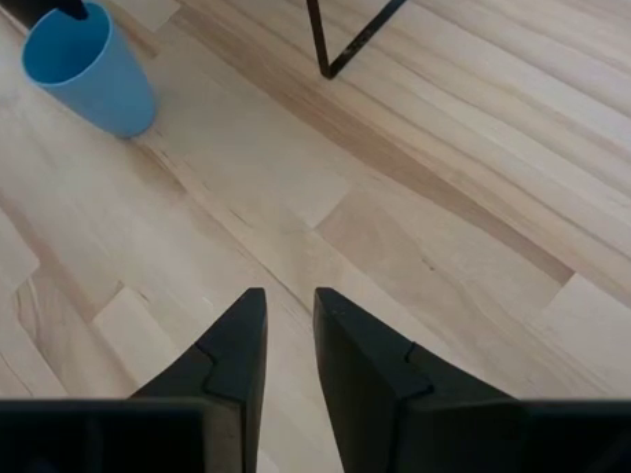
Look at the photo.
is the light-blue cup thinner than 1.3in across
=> no
